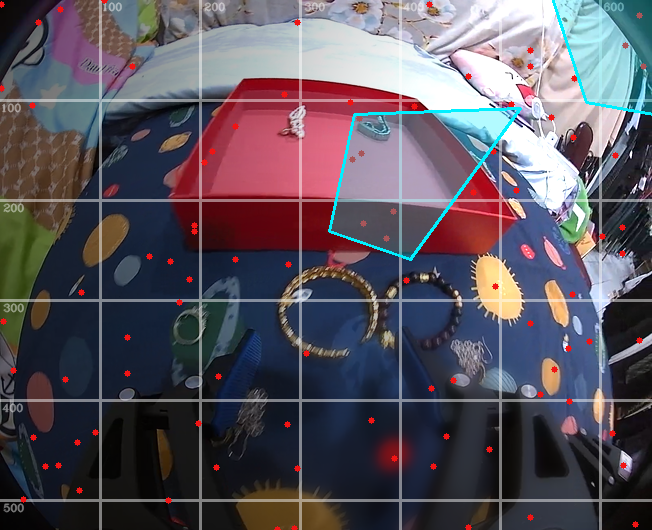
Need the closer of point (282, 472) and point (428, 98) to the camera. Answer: point (282, 472)
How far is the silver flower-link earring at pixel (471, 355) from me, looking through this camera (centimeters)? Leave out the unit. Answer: 14.6
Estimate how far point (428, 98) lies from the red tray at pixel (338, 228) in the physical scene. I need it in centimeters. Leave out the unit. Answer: 39.5
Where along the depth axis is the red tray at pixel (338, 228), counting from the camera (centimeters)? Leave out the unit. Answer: 15.1
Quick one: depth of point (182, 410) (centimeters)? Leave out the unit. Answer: 5.6
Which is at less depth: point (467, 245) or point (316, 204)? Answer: point (316, 204)
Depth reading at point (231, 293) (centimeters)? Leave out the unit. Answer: 14.5
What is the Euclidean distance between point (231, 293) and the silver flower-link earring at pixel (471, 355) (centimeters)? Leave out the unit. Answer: 16.5
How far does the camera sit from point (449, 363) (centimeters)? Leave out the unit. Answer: 14.1
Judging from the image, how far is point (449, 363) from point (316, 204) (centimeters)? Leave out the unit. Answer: 13.1
